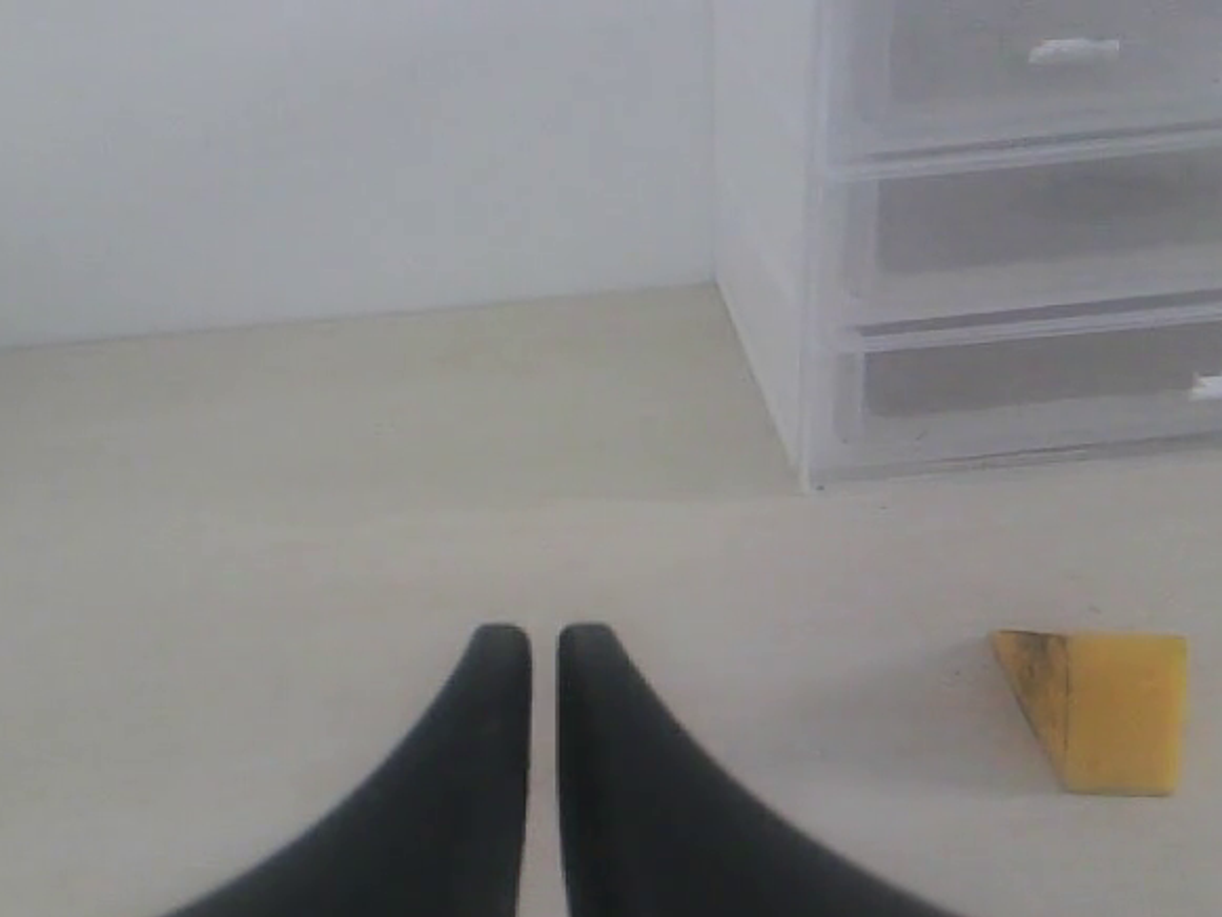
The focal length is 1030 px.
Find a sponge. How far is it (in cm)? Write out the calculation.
Location: (1103, 709)
Opposite edges: (1021, 711), (1185, 716)
Size in the image = sqrt((1185 - 1021)^2 + (716 - 711)^2) = 164 px
Real size ≈ 4.9 cm
Distance from the camera = focal length * real size / size in the image = 1030 * 4.9 / 164 = 30.8 cm
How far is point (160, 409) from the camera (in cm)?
61.3
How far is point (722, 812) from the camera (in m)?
0.073
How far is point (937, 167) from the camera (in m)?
0.401
